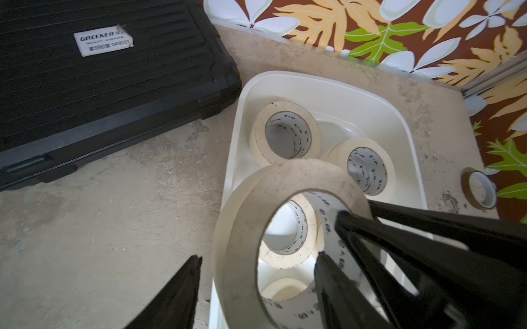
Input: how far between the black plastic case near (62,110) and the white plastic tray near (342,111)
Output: 45.0 cm
